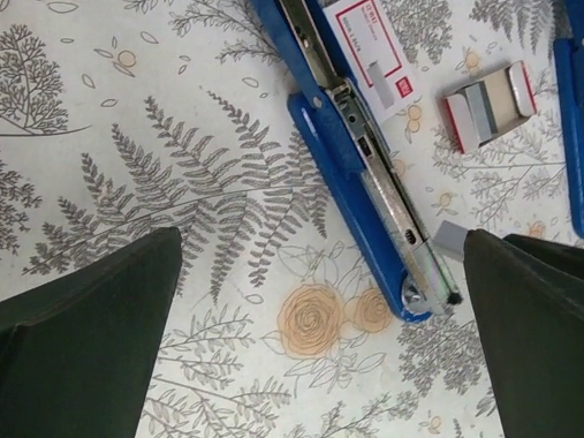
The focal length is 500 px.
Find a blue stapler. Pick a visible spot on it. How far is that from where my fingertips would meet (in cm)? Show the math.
Where the fingertips would meet: pixel (323, 239), depth ≈ 14.9 cm
Blue stapler: pixel (336, 125), depth ≈ 24.2 cm
Ahead = object depth − fingertip depth = 24.2 − 14.9 = 9.3 cm
Right of the fingertips ≈ 0.5 cm
Down from the fingertips ≈ -4.4 cm
Total distance = √(ahead² + right² + down²) = √(9.3² + 0.5² + (-4.4)²) = 10.3 cm
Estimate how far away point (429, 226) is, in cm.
30.5
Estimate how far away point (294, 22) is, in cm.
23.3
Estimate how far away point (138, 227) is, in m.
0.22
